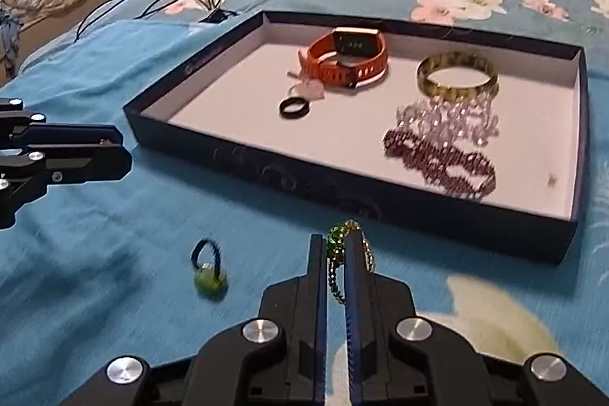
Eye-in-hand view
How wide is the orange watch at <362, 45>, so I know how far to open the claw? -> 3 inches
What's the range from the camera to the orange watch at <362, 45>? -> 14 inches
